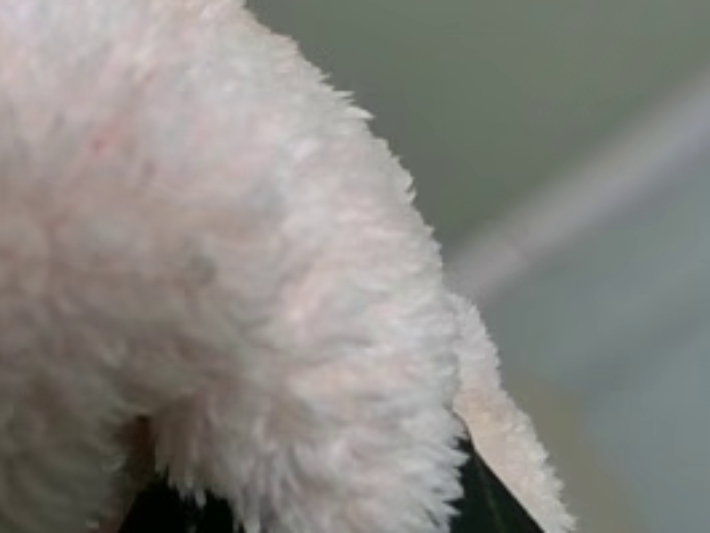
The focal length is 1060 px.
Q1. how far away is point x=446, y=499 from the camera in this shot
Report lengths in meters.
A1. 0.069m

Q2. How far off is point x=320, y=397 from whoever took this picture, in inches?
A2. 2.5in

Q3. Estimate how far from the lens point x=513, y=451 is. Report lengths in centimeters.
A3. 9.6cm

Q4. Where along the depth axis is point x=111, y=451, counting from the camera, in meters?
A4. 0.066m

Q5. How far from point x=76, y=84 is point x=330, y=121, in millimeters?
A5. 18mm

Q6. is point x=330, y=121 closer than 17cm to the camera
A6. yes

